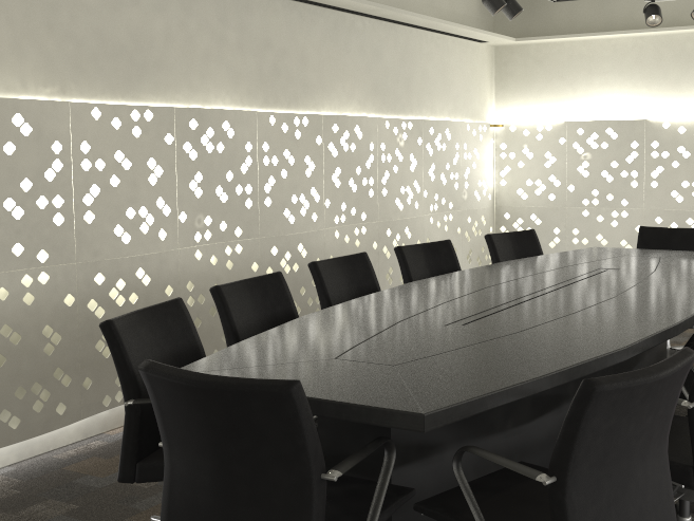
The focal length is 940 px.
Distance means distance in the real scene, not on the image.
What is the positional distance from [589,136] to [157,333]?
4846 millimetres

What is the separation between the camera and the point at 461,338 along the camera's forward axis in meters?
2.71

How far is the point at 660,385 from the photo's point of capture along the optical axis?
192 centimetres

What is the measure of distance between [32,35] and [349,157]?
7.28 ft

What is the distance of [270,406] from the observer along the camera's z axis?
6.17 ft

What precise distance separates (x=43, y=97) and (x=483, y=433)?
2.27 metres

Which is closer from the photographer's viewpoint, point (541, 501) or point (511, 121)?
point (541, 501)

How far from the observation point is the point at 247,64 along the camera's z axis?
482 cm

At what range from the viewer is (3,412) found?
3.72m

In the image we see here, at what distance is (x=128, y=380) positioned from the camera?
257cm

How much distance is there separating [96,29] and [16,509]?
1950 mm

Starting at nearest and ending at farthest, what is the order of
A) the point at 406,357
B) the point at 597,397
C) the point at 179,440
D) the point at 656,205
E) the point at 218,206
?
1. the point at 597,397
2. the point at 179,440
3. the point at 406,357
4. the point at 218,206
5. the point at 656,205

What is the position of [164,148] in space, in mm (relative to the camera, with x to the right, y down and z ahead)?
(-822, -507, 4279)

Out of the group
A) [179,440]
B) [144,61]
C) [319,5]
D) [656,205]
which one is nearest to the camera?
[179,440]

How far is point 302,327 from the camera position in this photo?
2947mm

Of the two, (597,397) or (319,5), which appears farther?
(319,5)

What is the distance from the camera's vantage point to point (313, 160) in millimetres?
5252

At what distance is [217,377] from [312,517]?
1.12 ft

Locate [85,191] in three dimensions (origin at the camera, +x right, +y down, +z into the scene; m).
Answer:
(-1.07, -0.28, 3.91)

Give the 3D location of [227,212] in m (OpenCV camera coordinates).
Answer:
(-0.59, -0.24, 4.68)

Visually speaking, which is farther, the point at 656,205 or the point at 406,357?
the point at 656,205

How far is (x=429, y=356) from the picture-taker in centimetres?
249

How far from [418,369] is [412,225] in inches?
154
